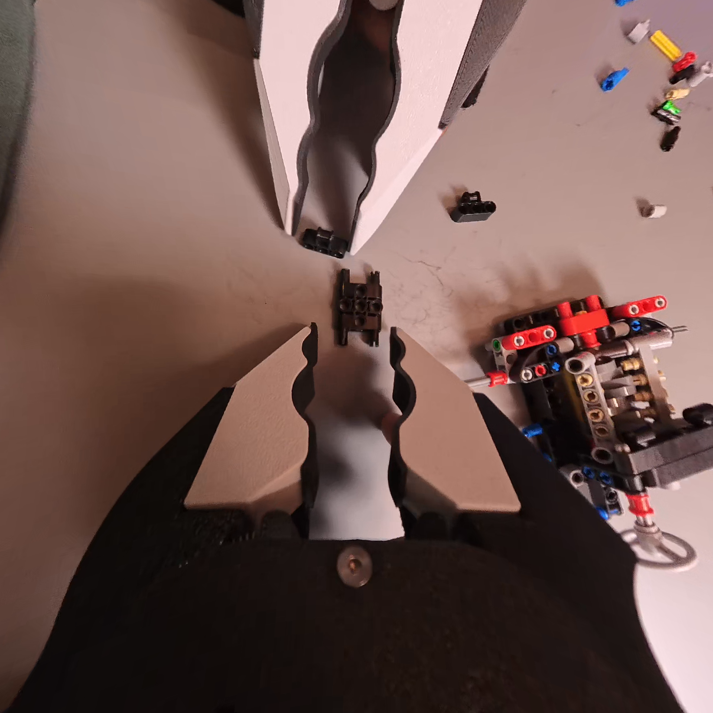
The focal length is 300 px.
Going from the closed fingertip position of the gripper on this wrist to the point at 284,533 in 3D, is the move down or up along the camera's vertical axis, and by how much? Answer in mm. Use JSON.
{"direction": "down", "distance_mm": 48}

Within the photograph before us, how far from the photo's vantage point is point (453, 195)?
173 millimetres

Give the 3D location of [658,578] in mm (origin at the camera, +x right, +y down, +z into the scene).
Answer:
(163, 120, 162)

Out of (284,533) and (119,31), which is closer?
(284,533)

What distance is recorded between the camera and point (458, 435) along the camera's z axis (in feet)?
0.258

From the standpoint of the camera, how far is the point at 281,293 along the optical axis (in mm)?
156

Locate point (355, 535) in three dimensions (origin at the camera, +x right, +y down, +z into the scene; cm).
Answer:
(0.0, 8.8, 14.7)

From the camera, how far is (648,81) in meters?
0.199

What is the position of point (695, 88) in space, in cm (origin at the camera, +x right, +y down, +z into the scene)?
(23.0, -18.2, 20.3)

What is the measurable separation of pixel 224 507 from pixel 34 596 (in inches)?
5.80

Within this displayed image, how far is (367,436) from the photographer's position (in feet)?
0.501

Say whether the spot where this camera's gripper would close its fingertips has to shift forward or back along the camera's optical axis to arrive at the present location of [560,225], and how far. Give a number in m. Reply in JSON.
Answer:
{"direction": "forward", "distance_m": 0.027}

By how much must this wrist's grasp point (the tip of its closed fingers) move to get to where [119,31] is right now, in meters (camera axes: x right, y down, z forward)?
(-0.127, -0.160, 0.008)

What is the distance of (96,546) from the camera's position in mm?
55

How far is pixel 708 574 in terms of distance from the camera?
16.5 centimetres

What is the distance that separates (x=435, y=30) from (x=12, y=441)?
236mm

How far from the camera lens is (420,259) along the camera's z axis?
0.547 feet

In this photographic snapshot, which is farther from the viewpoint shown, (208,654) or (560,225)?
(560,225)

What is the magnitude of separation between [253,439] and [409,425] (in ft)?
0.135

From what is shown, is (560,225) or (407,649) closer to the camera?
(407,649)

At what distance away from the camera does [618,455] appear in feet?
0.387

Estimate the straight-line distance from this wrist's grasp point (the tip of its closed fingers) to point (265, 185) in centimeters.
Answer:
9.2

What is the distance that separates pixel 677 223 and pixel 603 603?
24.8cm

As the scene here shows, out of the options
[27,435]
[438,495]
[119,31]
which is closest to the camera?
[438,495]

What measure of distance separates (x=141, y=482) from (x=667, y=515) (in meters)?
0.249

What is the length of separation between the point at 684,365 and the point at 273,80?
0.853 ft

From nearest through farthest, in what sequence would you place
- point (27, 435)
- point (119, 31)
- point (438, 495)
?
1. point (438, 495)
2. point (27, 435)
3. point (119, 31)
